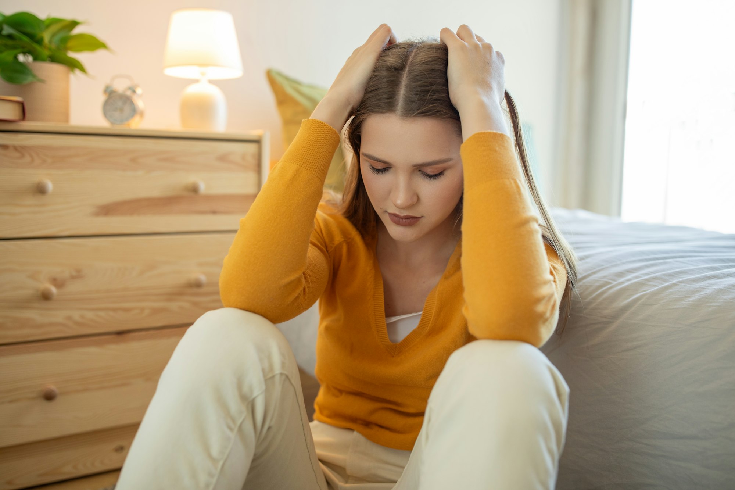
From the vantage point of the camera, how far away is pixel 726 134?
236 cm

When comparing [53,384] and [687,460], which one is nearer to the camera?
[687,460]

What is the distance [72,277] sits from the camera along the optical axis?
119cm

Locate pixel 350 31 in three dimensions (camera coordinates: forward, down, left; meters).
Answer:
(2.15, -0.85, 0.07)

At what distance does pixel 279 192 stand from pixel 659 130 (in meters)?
2.51

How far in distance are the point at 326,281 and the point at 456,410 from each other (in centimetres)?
36

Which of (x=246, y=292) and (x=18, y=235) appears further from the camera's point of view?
(x=18, y=235)

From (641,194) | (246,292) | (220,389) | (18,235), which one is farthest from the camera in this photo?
(641,194)

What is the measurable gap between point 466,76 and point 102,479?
1203 millimetres

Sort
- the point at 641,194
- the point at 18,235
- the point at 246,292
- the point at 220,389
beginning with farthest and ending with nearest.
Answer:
the point at 641,194 > the point at 18,235 > the point at 246,292 > the point at 220,389

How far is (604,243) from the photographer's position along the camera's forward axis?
1.12 metres

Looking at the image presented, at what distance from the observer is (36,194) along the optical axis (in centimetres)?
115

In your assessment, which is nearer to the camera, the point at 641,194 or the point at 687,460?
the point at 687,460

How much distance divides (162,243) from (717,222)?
234 centimetres

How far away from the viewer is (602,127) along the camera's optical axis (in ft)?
9.50

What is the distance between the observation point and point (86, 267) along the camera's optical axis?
47.2 inches

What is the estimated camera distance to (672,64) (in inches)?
101

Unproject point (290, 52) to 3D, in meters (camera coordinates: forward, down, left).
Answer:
(2.03, -0.72, 0.29)

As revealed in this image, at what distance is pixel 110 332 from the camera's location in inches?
48.7

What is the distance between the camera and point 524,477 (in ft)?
1.58

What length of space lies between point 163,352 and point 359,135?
2.58ft

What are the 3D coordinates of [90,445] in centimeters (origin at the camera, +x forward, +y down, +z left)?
(124, 46, 64)

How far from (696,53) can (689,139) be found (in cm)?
38
